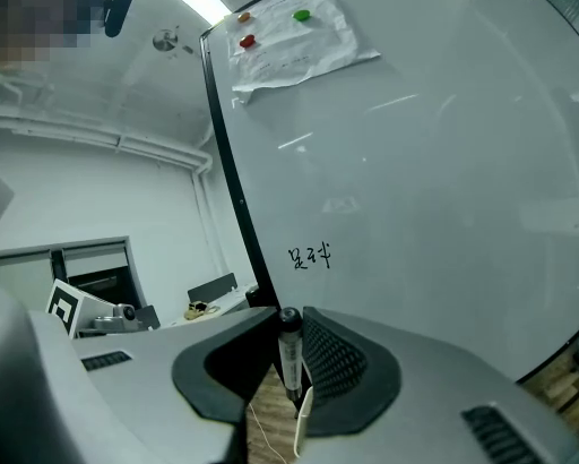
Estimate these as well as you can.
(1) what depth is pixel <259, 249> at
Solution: It's about 0.22 m away.
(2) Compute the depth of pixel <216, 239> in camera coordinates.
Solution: Approximately 2.48 m.
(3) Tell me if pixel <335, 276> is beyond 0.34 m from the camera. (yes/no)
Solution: No
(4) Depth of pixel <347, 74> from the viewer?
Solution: 0.16 m, roughly.
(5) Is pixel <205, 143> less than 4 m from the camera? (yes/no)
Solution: Yes
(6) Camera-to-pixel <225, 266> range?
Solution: Approximately 2.48 m.
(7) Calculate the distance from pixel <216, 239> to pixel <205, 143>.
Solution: I get 1.46 m.
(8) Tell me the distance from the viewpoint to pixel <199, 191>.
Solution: 2.41 m from the camera.
